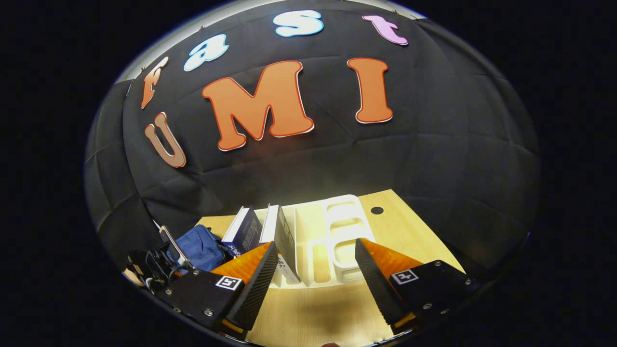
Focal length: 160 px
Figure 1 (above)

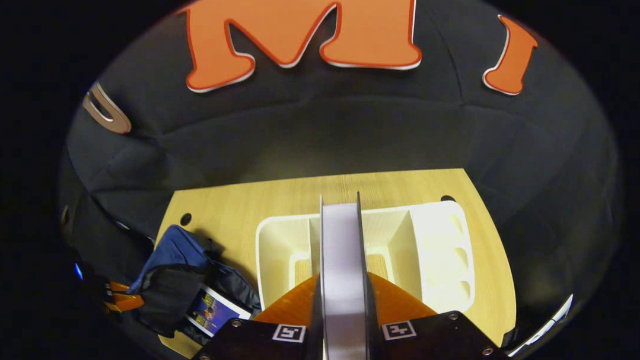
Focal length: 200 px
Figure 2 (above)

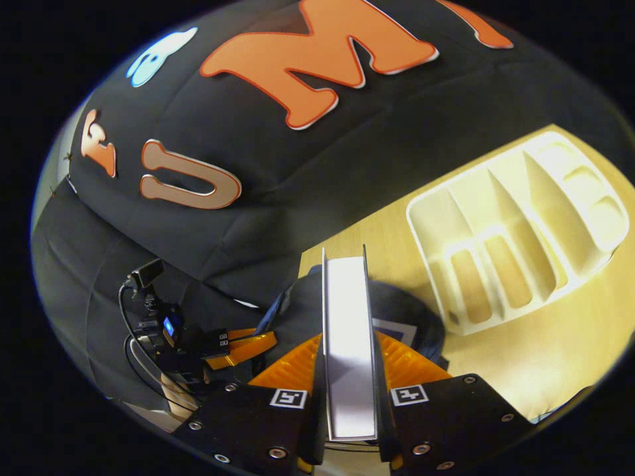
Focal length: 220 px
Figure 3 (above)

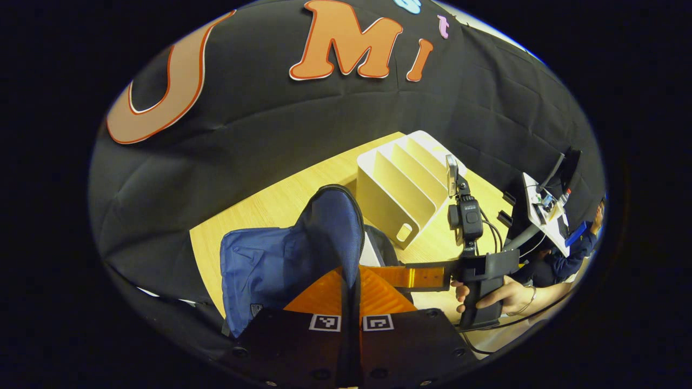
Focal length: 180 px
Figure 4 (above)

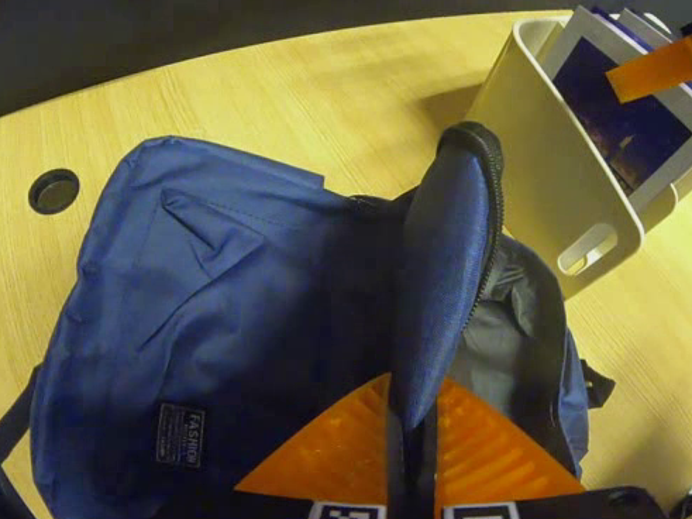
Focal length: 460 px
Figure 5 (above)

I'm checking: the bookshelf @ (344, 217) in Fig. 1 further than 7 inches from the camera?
yes
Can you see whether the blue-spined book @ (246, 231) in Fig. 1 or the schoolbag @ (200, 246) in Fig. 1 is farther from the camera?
schoolbag
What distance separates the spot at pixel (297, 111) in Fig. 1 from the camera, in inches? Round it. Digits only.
19
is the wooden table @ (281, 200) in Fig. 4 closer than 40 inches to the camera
yes
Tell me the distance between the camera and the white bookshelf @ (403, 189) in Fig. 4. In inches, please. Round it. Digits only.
18
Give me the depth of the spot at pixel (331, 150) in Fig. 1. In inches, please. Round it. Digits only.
22
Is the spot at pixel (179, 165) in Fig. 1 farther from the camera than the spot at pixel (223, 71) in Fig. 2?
yes
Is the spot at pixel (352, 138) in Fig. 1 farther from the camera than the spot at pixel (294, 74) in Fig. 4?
yes
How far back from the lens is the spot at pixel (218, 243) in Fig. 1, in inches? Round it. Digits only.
17
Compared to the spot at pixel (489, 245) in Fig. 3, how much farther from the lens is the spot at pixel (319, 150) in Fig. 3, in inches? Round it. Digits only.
4
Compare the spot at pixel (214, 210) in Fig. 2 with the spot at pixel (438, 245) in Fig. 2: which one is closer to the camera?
spot at pixel (438, 245) in Fig. 2
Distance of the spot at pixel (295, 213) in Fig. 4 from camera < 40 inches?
yes
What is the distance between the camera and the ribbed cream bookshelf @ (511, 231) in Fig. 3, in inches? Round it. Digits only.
11
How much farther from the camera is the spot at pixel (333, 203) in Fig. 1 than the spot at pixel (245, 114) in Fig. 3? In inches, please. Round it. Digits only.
4
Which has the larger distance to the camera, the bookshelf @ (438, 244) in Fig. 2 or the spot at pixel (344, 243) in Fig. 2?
bookshelf @ (438, 244) in Fig. 2
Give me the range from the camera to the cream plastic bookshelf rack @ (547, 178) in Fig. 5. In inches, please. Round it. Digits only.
15
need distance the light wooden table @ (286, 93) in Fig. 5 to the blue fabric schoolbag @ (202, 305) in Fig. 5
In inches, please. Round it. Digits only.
14
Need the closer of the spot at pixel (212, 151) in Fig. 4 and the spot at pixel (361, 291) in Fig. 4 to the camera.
spot at pixel (361, 291) in Fig. 4
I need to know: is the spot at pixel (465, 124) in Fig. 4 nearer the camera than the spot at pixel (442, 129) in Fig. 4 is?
yes
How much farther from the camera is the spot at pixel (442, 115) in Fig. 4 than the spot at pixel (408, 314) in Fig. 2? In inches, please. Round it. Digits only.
34
